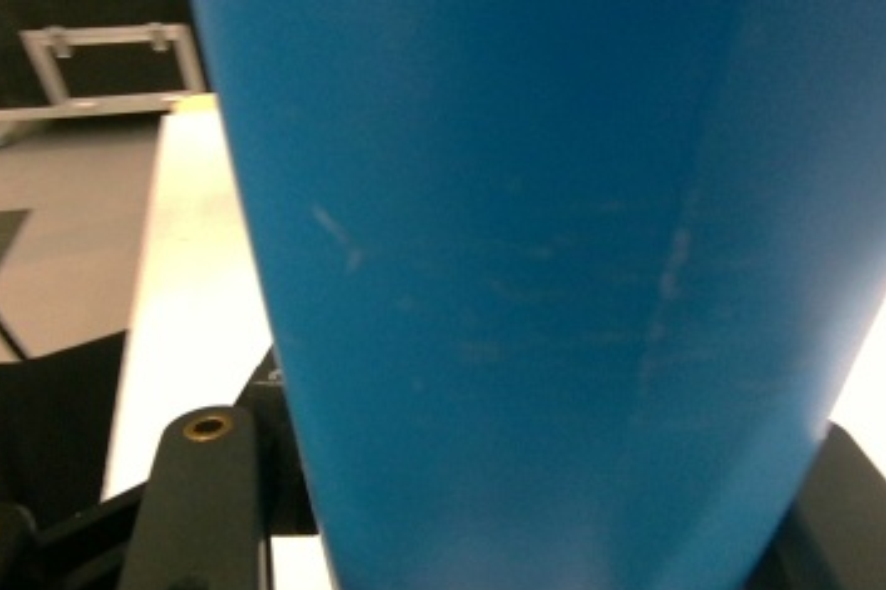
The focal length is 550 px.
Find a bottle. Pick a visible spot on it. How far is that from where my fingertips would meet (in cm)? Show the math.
Where the fingertips would meet: at (461, 332), depth ≈ 11.2 cm
Bottle: at (540, 289), depth ≈ 4.0 cm
Ahead = object depth - fingertip depth = 4.0 - 11.2 = -7.2 cm
Right of the fingertips ≈ 0.0 cm
Down from the fingertips ≈ -0.7 cm
Total distance = √(ahead² + right² + down²) = √((-7.2)² + 0.0² + (-0.7)²) = 7.2 cm
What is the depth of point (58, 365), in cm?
39.0
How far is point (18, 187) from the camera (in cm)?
161.1
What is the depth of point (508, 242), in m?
0.038
